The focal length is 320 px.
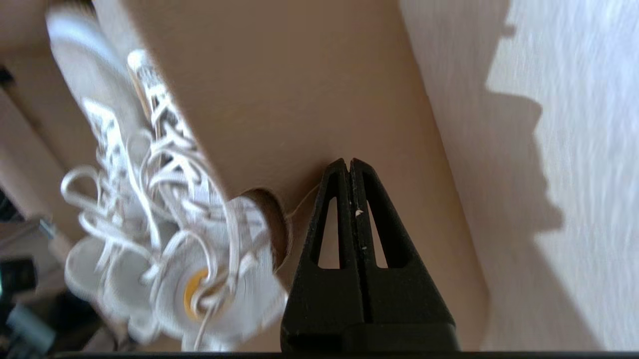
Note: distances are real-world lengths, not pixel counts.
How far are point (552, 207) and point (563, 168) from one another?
0.076 feet

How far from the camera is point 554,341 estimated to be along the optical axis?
0.213 m

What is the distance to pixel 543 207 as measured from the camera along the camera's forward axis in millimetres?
174

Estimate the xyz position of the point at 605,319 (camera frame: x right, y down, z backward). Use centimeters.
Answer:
(16.1, 7.8, -17.9)

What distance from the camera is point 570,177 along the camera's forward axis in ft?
0.517

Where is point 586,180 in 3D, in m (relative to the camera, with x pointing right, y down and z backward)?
(0.128, 0.000, -0.153)

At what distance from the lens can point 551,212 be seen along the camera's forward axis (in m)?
0.172

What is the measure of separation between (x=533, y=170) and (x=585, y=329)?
107 mm

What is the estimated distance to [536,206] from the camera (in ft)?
0.580

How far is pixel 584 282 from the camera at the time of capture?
6.96 inches

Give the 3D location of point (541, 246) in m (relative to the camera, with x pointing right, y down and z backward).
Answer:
(0.129, 0.038, -0.186)

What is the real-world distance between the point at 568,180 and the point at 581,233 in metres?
0.031

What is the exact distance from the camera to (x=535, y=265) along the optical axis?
0.638 ft

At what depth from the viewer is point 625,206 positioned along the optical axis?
0.146 meters

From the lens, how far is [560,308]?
196 millimetres
